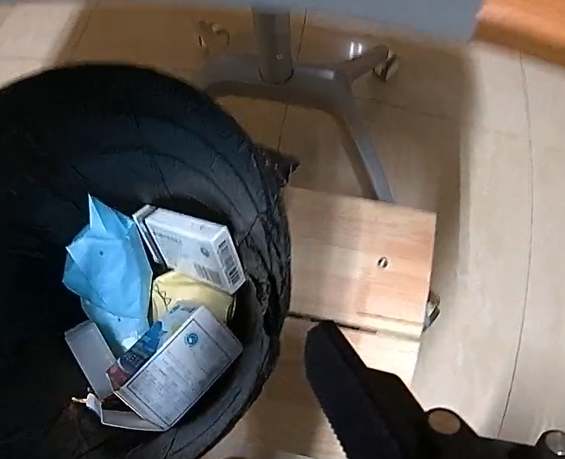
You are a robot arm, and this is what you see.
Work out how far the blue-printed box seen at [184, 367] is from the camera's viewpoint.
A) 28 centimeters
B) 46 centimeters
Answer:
A
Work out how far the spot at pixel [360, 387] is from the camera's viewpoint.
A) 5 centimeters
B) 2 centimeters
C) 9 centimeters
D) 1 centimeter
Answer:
C
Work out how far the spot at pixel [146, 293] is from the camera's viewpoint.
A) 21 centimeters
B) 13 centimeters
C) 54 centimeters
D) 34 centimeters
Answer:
D
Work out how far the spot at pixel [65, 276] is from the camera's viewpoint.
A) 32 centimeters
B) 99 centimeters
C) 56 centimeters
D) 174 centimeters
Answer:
A
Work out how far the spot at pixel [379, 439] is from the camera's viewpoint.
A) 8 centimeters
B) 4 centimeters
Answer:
A
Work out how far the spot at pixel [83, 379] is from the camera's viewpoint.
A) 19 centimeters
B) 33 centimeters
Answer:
B
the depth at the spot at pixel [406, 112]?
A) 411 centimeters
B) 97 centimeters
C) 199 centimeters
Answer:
B
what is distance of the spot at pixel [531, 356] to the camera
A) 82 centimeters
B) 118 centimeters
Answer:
A
